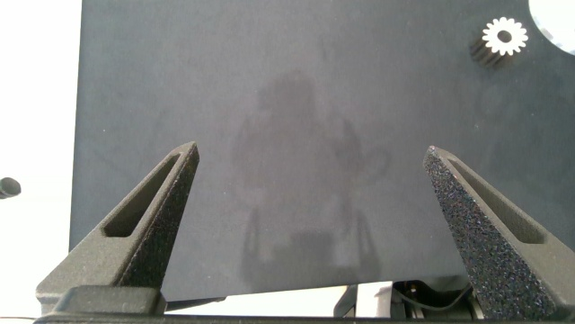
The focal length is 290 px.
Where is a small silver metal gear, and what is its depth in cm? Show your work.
Pixel: (501, 41)
Edges: (489, 24), (505, 56)
Size in the image = √((505 - 489)² + (56 - 24)²) = 36 px
Real size ≈ 3.8 cm
Depth = focal length · real size / size in the image = 290 · 3.8 / 36 = 30.6 cm
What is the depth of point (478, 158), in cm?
30.1
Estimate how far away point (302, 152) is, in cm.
31.4
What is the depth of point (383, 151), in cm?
30.9
